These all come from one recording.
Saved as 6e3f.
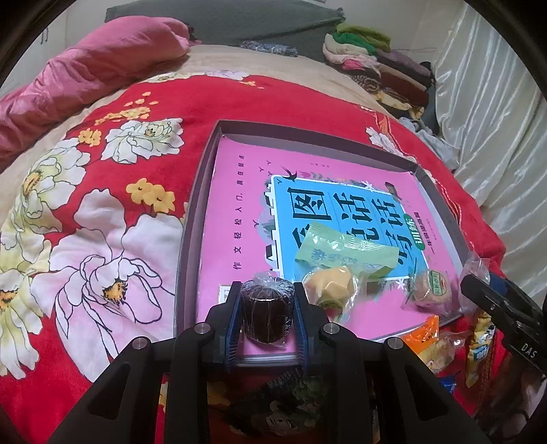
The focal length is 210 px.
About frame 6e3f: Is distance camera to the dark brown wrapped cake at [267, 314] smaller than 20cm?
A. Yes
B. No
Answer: A. Yes
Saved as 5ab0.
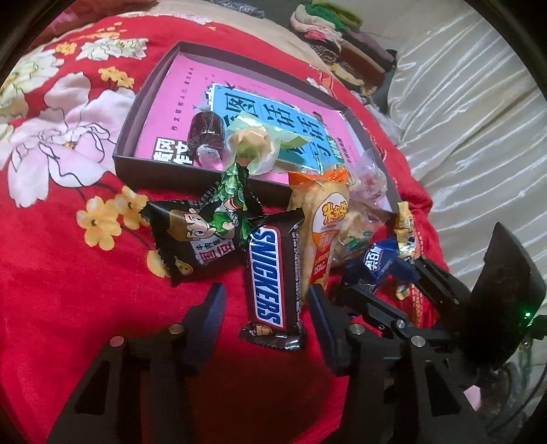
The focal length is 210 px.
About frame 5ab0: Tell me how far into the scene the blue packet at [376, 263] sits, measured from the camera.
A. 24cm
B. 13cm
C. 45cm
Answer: B. 13cm
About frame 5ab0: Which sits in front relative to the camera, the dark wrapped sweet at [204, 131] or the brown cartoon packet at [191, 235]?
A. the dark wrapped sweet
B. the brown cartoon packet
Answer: B. the brown cartoon packet
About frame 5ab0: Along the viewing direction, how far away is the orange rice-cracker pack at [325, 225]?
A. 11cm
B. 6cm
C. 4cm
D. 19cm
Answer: A. 11cm
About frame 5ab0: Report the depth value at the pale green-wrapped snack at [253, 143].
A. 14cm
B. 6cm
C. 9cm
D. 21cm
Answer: A. 14cm
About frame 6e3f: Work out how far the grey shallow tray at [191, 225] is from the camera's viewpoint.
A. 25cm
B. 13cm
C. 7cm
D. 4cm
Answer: B. 13cm
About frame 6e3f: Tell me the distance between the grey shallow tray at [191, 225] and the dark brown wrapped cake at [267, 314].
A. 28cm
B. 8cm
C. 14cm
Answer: B. 8cm
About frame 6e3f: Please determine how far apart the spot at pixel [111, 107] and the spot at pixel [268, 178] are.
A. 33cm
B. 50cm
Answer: A. 33cm
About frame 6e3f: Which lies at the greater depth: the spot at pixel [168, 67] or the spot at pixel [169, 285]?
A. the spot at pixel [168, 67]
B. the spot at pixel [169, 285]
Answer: A. the spot at pixel [168, 67]
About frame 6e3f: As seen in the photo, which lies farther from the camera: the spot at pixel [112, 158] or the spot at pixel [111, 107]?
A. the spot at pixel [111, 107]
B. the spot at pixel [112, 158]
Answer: A. the spot at pixel [111, 107]
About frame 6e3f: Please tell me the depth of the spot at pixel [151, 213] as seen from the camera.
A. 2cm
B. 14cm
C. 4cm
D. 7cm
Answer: B. 14cm
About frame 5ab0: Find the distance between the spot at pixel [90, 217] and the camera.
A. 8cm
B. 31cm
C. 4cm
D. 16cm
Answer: A. 8cm
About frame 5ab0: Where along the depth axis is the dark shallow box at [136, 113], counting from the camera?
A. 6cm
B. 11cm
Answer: B. 11cm
